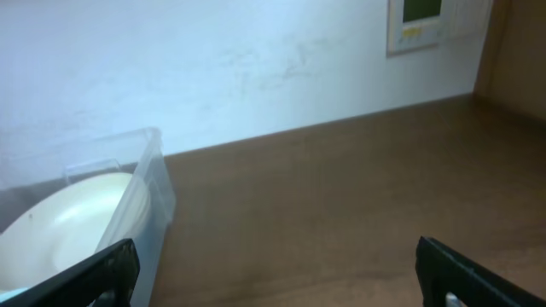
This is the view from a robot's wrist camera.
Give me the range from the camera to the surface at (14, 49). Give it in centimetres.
52.7 centimetres.

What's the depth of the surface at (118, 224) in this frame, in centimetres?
27.0 centimetres.

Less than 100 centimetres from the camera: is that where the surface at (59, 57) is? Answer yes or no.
Yes.

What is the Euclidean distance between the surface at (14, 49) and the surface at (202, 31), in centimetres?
36.1 centimetres.

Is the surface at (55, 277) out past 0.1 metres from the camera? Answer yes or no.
No.

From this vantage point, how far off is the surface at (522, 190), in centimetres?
38.9 centimetres.

